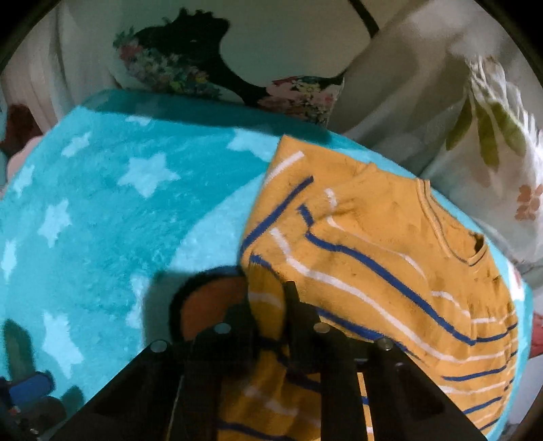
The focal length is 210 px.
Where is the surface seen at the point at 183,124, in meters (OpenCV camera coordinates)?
(-0.089, -0.114, 0.184)

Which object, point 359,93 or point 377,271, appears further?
point 359,93

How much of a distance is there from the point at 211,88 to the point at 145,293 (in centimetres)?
19.8

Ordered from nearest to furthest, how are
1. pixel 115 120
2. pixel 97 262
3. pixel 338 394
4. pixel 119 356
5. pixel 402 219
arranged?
pixel 338 394, pixel 119 356, pixel 97 262, pixel 402 219, pixel 115 120

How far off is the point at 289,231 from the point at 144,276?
10.2cm

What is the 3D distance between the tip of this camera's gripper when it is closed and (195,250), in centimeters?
5.7

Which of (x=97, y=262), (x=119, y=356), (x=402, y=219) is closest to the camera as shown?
(x=119, y=356)

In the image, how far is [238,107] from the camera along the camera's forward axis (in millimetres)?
199

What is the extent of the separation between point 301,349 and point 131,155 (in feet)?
0.685

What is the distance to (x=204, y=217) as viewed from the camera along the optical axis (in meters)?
0.147

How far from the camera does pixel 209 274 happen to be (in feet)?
0.431

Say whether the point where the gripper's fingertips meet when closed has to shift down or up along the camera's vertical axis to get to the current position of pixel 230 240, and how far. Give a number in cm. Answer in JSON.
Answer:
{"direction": "up", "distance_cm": 3.2}

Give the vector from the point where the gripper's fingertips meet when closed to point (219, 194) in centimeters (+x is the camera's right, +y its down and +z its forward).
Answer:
(-3.9, -6.6, 2.7)

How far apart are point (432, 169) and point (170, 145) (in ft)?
1.033

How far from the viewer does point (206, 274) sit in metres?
0.131

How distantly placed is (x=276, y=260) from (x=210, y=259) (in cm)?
4.9

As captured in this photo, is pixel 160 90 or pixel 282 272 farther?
pixel 160 90

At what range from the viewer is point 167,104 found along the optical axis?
0.194 meters

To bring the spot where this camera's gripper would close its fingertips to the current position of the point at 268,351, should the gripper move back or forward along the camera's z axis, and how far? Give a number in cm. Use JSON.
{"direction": "back", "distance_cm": 4.8}

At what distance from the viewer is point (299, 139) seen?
0.641 feet

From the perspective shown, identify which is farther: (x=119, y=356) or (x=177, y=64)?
(x=177, y=64)

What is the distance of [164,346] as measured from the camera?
0.062 m

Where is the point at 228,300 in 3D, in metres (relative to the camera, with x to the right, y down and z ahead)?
(-0.025, 0.043, 0.126)

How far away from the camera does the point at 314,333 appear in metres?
0.072

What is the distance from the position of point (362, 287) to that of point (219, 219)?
10.6cm

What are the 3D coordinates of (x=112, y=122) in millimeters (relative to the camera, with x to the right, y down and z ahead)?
(-197, -140, 180)

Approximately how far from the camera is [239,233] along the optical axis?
146 mm
